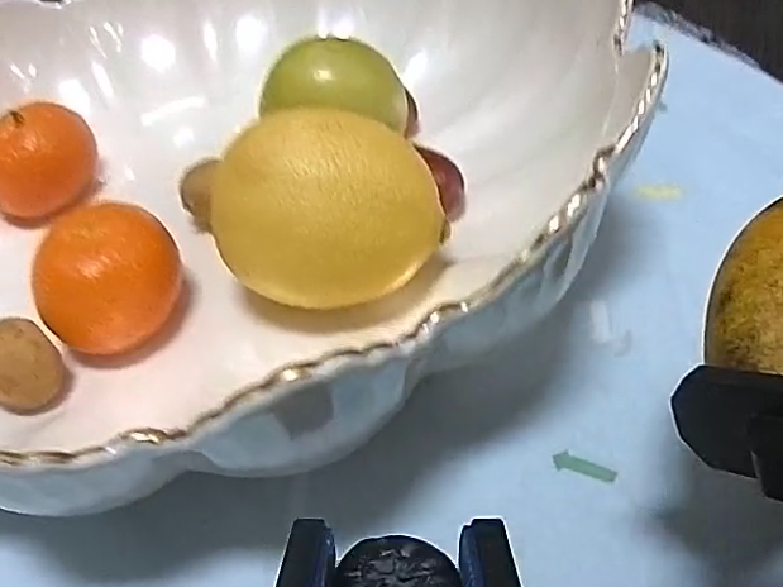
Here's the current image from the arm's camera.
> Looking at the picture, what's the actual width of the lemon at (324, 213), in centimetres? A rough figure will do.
roughly 6 cm
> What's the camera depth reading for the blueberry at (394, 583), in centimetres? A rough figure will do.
Approximately 12 cm.
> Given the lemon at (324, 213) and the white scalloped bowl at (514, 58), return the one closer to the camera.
Looks like the lemon.
